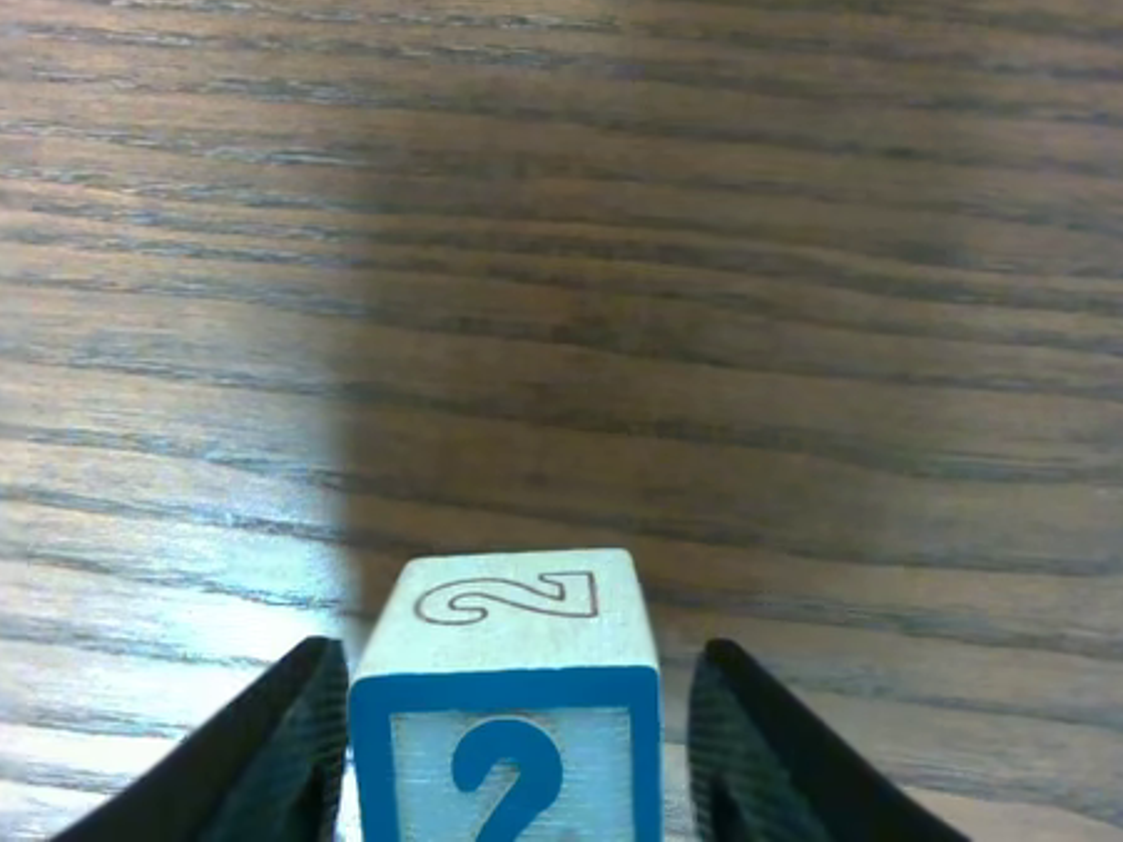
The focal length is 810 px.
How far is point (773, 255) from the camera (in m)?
0.098
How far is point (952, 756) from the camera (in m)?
0.107
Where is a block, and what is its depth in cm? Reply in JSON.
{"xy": [509, 671], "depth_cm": 7.4}
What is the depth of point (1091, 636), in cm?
10.3
